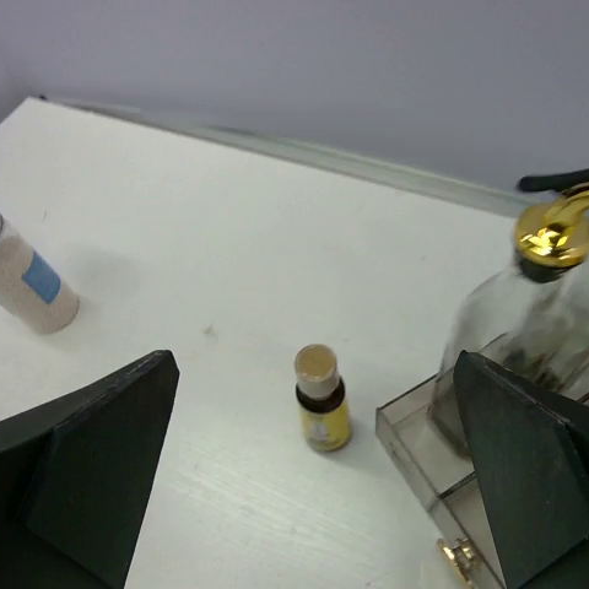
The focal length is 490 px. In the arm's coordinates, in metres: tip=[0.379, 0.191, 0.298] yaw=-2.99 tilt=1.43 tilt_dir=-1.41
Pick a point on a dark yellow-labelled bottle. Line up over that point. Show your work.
Dark yellow-labelled bottle: at (320, 392)
Where the gripper would land: (342, 512)
Error right in the image: about -0.009 m
Error up in the image: about 0.055 m
Image right, in the arm's axes = (cos(yaw), sin(yaw)) = (cos(-2.99), sin(-2.99)) = (-0.989, -0.151)
Image up, in the arm's axes = (-sin(yaw), cos(yaw)) = (0.151, -0.989)
Move = error right * image right + error up * image up = -0.009 * (-0.989, -0.151) + 0.055 * (0.151, -0.989) = (0.017, -0.053) m
New position = tip + move = (0.379, 0.191) + (0.017, -0.053) = (0.396, 0.138) m
Distance to move = sqrt(0.017^2 + (-0.053)^2) = 0.056 m
Lined up before the move (within 0.02 m)? 0.056 >= 0.02, so no
